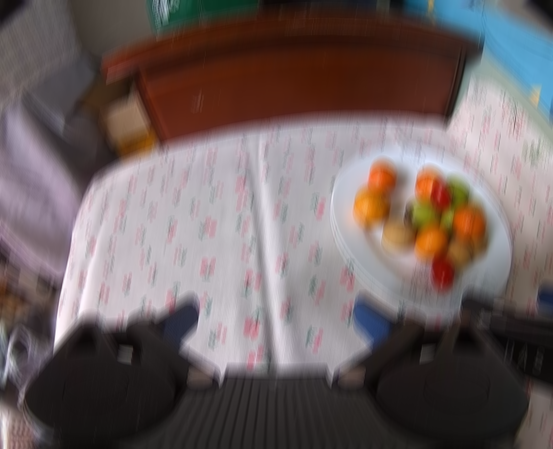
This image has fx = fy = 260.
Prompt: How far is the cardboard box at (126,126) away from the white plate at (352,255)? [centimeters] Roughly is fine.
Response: It comes to 44 cm.

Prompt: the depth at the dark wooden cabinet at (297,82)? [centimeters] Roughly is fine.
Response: Its depth is about 27 cm.

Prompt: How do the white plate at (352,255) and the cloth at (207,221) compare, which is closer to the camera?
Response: It's the white plate.

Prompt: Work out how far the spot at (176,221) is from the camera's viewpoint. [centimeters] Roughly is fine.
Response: 26 cm.

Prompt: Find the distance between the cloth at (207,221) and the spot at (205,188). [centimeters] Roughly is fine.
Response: approx 5 cm

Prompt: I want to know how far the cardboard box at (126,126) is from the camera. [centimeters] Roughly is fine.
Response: The camera is 38 cm from the cardboard box at (126,126).

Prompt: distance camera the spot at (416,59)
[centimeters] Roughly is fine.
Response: It's about 24 cm away.

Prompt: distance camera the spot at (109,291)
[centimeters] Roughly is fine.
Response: It's roughly 22 cm from the lens.

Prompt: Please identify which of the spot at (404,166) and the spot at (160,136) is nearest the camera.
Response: It's the spot at (404,166).

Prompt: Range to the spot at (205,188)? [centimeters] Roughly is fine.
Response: It's about 28 cm away.

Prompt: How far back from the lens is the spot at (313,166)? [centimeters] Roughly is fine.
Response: 28 cm from the camera.

